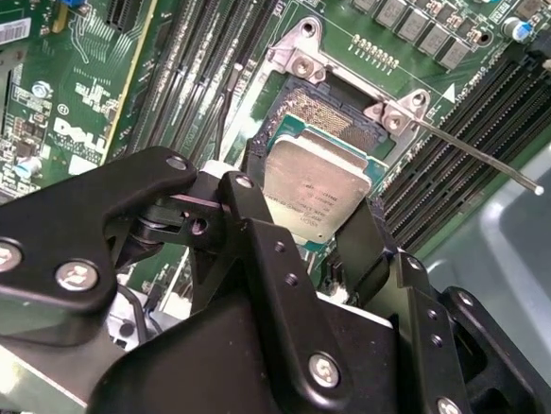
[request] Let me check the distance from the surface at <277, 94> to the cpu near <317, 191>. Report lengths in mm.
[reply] About 48 mm.
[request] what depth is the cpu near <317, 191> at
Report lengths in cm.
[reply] Its depth is about 15 cm.
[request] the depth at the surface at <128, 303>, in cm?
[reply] That's 27 cm.
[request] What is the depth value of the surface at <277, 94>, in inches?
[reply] Its depth is about 6 in.
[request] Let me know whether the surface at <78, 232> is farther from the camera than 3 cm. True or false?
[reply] true
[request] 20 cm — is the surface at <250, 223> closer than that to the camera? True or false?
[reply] true
